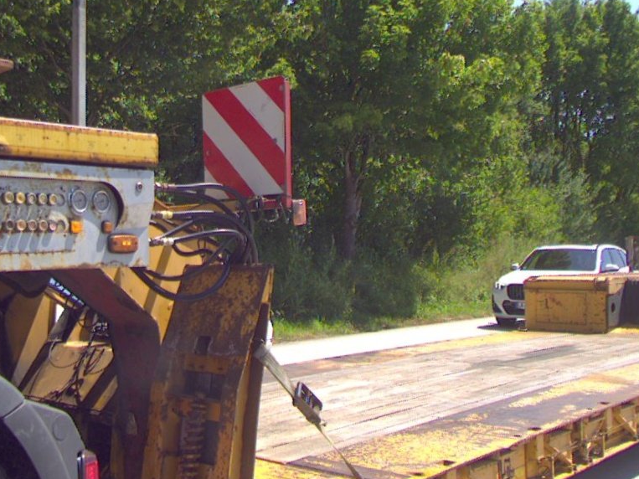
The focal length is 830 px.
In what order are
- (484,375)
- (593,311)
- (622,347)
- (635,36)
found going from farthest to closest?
(635,36)
(593,311)
(622,347)
(484,375)

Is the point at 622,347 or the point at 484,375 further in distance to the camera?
the point at 622,347

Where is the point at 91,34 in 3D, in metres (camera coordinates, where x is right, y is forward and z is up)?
(-0.82, 2.92, 0.72)

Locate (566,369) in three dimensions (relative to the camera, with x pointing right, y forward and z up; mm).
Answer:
(1837, 6966, -966)

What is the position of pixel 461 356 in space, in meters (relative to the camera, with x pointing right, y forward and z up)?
(1.16, 7.59, -0.97)

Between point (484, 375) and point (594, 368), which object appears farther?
point (594, 368)

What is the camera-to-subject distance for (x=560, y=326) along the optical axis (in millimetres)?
11101

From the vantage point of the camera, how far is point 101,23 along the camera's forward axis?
287 centimetres

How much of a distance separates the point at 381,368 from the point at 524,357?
1.50m

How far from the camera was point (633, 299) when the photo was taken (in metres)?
11.1

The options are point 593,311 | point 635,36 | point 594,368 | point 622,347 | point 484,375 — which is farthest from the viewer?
point 635,36

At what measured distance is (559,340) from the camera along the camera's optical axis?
9135mm

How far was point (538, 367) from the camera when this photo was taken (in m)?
6.99

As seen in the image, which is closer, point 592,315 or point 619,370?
point 619,370

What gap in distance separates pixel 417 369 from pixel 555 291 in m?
4.80

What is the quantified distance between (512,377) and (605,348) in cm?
236

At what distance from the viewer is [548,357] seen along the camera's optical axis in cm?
766

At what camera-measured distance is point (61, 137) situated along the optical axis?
2269 millimetres

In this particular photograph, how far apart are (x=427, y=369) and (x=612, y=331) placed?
432cm

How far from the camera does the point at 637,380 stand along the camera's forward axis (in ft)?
20.8

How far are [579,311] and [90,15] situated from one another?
9.07 m

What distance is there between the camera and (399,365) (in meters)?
7.04

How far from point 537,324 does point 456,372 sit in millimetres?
4654
